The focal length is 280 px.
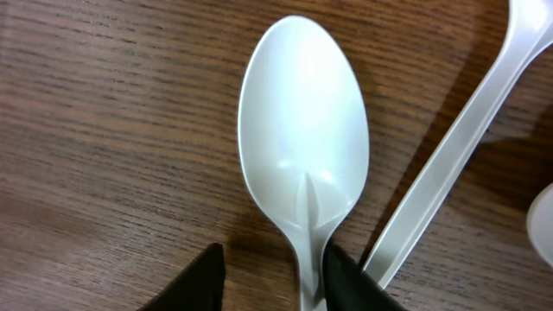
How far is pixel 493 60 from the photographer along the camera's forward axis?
0.084 meters

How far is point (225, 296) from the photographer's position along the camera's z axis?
0.344ft

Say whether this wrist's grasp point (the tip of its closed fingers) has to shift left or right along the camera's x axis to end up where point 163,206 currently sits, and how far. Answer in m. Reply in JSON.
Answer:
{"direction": "left", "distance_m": 0.039}

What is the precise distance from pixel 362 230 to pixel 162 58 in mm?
89

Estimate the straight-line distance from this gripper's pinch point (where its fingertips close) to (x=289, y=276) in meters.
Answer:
0.013

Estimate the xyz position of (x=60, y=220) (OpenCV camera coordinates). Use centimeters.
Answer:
(-8.0, 2.5, 10.4)

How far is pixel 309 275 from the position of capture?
9.6 cm

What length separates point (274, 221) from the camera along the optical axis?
3.51 inches

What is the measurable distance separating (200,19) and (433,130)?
82 millimetres

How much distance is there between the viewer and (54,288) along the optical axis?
11.0 centimetres

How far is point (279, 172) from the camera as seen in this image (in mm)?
85

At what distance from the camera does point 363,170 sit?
3.27 inches

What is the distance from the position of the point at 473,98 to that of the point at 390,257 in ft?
0.186

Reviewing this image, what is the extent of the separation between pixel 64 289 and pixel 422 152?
143 mm

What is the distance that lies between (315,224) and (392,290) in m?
0.041

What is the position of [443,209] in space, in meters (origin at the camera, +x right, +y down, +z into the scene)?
(0.057, 0.019, 0.093)

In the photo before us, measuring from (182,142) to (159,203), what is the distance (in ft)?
0.079

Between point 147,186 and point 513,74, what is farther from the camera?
point 147,186

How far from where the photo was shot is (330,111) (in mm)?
79

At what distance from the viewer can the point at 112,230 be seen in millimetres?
103

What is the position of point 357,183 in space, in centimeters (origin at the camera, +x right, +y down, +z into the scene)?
(2.5, 0.9, 8.4)

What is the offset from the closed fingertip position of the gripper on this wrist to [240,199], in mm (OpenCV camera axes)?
(-11, -19, 3)
